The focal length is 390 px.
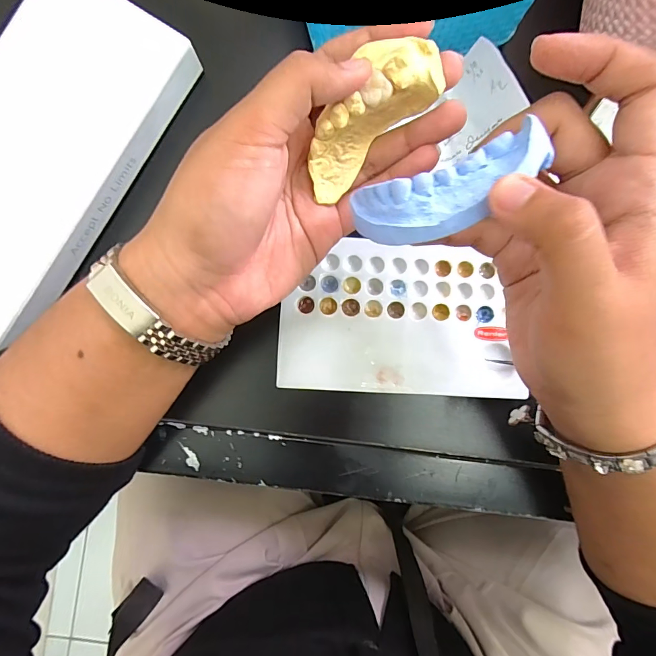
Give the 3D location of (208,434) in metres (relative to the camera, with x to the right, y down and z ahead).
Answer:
(-0.074, 0.066, 0.243)

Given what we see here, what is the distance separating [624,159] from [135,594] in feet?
1.414

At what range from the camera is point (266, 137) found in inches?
5.53

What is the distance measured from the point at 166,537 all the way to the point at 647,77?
0.434 metres

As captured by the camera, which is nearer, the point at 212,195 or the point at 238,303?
the point at 212,195

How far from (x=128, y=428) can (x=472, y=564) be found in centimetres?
36.7

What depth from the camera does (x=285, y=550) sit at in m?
0.371

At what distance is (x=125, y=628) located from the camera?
31.5 centimetres

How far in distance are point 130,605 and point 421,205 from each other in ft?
1.262

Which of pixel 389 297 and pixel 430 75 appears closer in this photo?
pixel 430 75

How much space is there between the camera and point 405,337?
0.242 metres

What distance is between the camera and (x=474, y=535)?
0.401 m

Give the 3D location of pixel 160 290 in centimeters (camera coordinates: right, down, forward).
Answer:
(-6.5, -1.5, 15.4)

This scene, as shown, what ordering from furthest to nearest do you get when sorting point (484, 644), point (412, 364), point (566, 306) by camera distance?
point (484, 644) → point (412, 364) → point (566, 306)

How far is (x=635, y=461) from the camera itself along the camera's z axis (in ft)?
0.506

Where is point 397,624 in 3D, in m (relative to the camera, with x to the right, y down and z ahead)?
(0.052, 0.225, 0.298)

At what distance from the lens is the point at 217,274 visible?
0.155m

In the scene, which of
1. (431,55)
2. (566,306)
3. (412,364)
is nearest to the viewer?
(566,306)

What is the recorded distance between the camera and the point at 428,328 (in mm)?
242

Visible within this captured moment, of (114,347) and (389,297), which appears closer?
(114,347)

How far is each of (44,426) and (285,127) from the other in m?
0.157

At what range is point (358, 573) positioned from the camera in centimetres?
34.7

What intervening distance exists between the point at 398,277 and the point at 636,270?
129 mm
